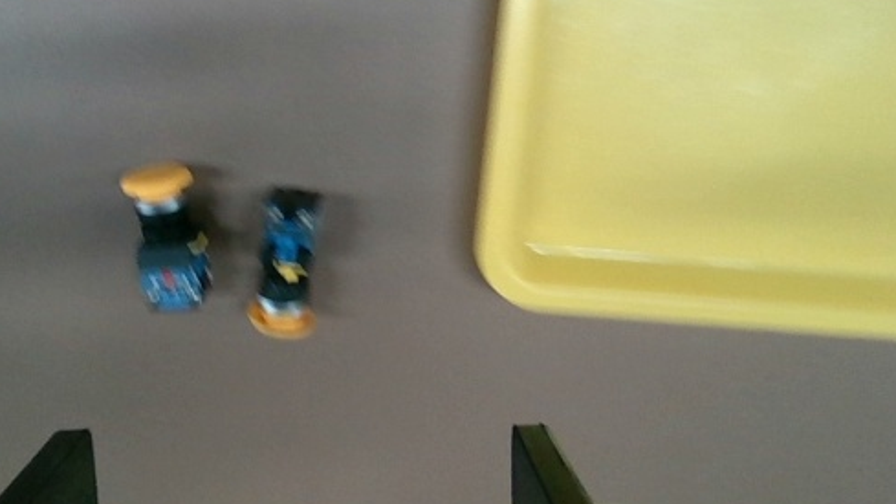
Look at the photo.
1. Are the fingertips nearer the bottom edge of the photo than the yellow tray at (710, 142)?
Yes.
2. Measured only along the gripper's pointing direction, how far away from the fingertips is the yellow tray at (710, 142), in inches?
Around 9in to go.
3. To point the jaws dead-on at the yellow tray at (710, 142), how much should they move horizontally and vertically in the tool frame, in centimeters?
It's 21cm to the right and 5cm up.
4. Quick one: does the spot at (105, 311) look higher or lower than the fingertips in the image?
In the image, the spot at (105, 311) appears higher than the fingertips.
